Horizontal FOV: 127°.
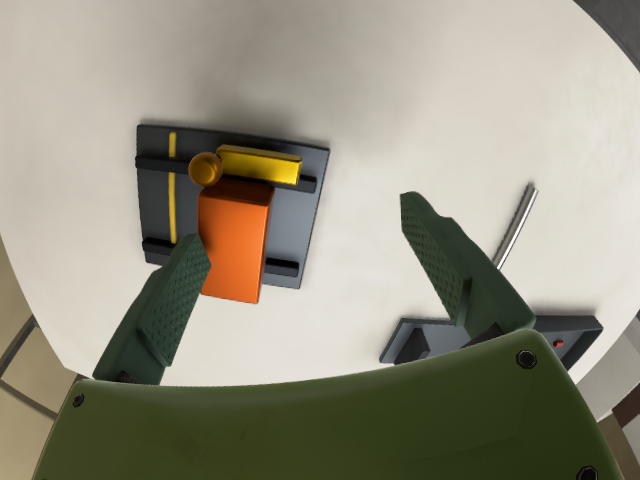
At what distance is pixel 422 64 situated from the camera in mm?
160

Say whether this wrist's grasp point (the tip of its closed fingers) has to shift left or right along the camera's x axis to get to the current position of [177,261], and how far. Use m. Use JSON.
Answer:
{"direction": "left", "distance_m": 0.054}

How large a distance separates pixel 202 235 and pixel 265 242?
0.036m

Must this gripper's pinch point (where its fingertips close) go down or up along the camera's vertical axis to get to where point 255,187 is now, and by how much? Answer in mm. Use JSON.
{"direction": "up", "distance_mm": 26}

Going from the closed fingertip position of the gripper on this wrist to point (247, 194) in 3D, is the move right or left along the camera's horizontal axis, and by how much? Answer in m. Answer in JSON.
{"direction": "left", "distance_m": 0.029}

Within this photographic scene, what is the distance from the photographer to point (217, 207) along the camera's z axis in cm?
14.6

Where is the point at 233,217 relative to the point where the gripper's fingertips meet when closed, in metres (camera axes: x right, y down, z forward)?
(-0.035, -0.008, 0.003)

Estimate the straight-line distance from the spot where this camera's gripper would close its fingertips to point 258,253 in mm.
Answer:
31

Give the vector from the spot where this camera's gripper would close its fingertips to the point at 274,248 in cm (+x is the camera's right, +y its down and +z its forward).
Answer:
(-2.4, 1.1, 7.3)

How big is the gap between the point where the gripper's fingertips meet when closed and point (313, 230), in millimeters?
76

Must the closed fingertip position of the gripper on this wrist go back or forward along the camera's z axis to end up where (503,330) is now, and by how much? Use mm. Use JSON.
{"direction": "back", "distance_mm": 85}

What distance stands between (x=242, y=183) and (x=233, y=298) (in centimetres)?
7.3

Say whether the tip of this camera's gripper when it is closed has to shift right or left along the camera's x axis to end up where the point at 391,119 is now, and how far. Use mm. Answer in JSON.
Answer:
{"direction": "right", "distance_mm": 59}

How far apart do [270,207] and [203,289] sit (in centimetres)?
7.2

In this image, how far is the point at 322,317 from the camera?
0.883ft

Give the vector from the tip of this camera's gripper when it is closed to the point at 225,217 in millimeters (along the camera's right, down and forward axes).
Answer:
(-40, -8, 3)

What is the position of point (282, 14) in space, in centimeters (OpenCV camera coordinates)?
(-2.3, -14.1, 14.2)

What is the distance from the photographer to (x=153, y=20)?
0.437ft

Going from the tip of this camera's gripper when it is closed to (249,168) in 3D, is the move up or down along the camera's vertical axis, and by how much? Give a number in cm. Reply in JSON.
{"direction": "up", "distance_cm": 3.7}

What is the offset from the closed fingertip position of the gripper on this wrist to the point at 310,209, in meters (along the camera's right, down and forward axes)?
(0.004, -0.017, 0.058)
